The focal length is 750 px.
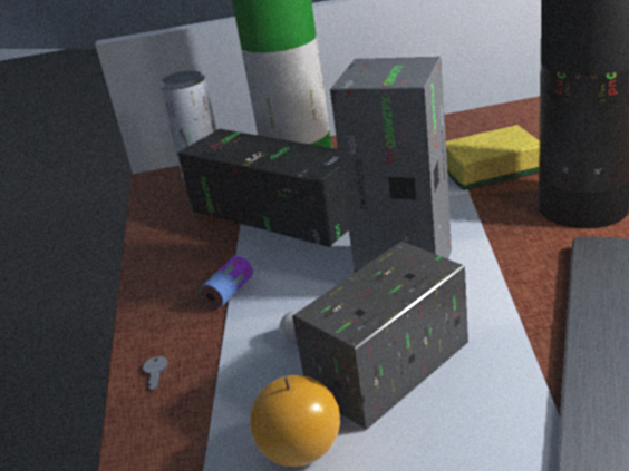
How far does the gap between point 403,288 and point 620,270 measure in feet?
0.705

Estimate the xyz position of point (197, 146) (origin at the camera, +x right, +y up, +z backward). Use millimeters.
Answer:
(-128, 98, -833)

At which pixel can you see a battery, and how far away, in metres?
[226,282], 0.688 metres

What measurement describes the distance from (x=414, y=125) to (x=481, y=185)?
0.258 meters

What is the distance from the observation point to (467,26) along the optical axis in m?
1.040

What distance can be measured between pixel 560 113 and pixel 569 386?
0.268 m

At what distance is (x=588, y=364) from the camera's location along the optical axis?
54.4 cm

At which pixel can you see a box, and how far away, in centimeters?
[384,330], 51.5 centimeters

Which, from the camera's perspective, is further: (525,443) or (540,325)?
(540,325)

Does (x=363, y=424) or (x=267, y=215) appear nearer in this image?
(x=363, y=424)

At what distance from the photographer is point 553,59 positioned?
0.660 metres

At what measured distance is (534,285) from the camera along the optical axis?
657mm

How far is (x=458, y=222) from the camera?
0.763 m

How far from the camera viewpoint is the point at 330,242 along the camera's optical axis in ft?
2.476

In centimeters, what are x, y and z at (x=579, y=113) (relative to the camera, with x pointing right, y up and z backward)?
(23.6, 10.9, -66.6)

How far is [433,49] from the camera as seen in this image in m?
1.049

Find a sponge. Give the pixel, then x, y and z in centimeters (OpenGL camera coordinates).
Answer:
(492,157), at (19.1, 8.4, -80.7)

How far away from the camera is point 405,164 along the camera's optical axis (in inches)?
23.85

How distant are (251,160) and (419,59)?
0.754 feet
